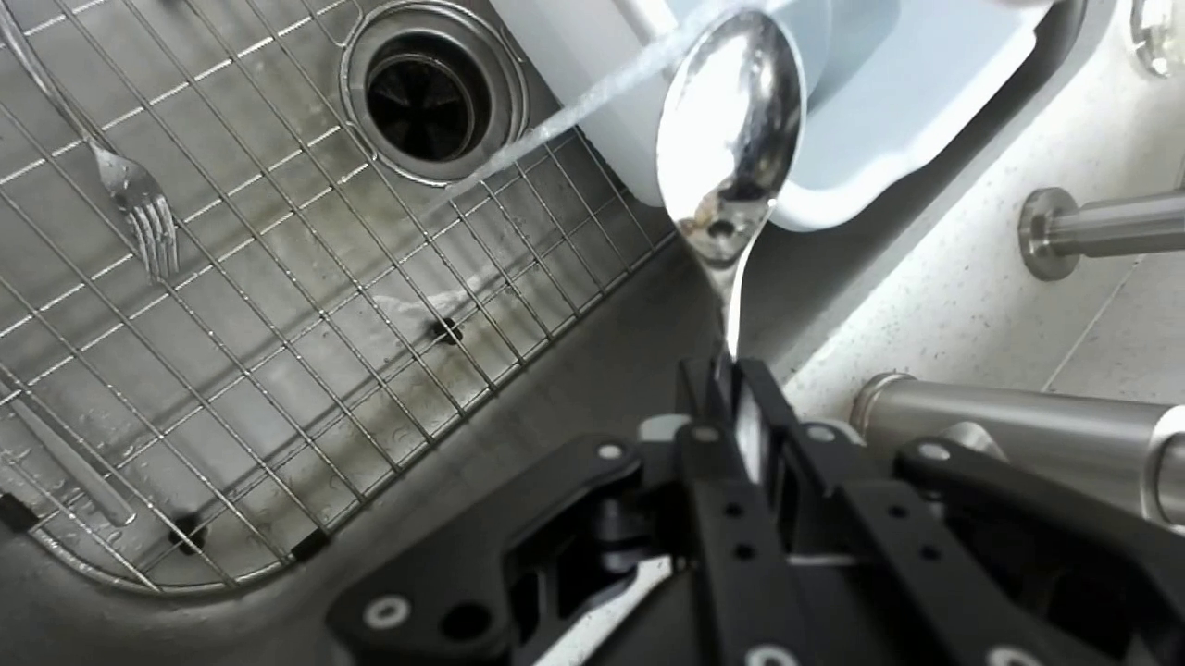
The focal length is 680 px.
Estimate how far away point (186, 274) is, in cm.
38.6
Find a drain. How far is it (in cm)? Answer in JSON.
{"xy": [422, 103], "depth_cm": 46.1}
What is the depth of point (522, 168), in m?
0.477
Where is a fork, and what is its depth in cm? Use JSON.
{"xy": [139, 203], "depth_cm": 36.9}
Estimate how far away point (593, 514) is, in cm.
11.2
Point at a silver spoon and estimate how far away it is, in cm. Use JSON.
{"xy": [731, 129], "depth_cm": 15.3}
